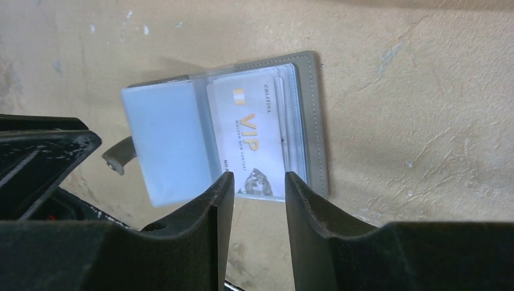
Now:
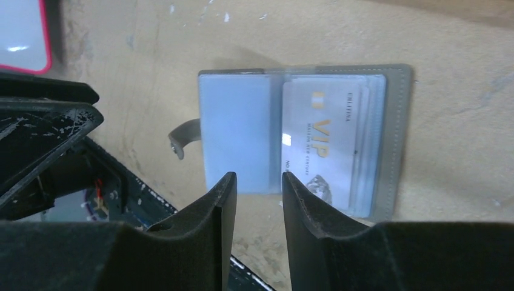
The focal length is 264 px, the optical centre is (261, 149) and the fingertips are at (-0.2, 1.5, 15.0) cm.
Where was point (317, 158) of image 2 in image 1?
[251, 152]
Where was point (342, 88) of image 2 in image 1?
[258, 82]
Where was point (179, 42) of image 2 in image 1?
[105, 61]
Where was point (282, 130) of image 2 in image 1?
[214, 131]
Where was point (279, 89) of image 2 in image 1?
[204, 92]
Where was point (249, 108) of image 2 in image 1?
[178, 115]
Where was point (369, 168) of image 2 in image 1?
[298, 153]
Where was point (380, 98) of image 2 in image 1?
[293, 85]
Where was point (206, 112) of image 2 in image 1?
[136, 126]
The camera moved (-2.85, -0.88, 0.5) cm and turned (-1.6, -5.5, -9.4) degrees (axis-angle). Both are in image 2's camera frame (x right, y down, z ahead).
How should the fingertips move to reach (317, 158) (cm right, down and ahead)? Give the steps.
In image 1: (251, 152)
Lens distortion: small
Without the rotation = (251, 152) rotated by (1.6, 5.5, 9.4) degrees = (277, 145)
Disparity in x = 277 - 317 = -40 px
Pixels from centre = 277 - 261 = 16 px
Depth = (focal length * move right - pixels from centre * move ahead) / disparity = (264 * (-2.85) - 16 * 0.5) / (-40) = (-752.4 - 8) / (-40) = -760.4 / (-40) = 19.0 cm
Right of the camera = (x - centre x) * depth / focal length = (317 - 261) * 19.0 / 264 = 4.0 cm
Down from the camera = (y - centre y) * depth / focal length = (158 - 149) * 19.0 / 264 = 0.6 cm
Offset = (right, down, depth) - fingertips = (4.0, 0.6, 19.0) - (-0.2, 1.5, 15.0) = (4.2, -0.9, 4.0) cm
Between the fingers? no
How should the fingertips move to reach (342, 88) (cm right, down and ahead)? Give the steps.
In image 1: (258, 82)
Lens distortion: small
Without the rotation = (258, 82) rotated by (1.6, 5.5, 9.4) degrees = (295, 76)
Disparity in x = 295 - 342 = -47 px
Pixels from centre = 295 - 261 = 34 px
Depth = (focal length * move right - pixels from centre * move ahead) / disparity = (264 * (-2.85) - 34 * 0.5) / (-47) = (-752.4 - 17) / (-47) = -769.4 / (-47) = 16.4 cm
Right of the camera = (x - centre x) * depth / focal length = (342 - 261) * 16.4 / 264 = 5.0 cm
Down from the camera = (y - centre y) * depth / focal length = (88 - 149) * 16.4 / 264 = -3.8 cm
Offset = (right, down, depth) - fingertips = (5.0, -3.8, 16.4) - (-0.2, 1.5, 15.0) = (5.2, -5.3, 1.4) cm
Between the fingers? no
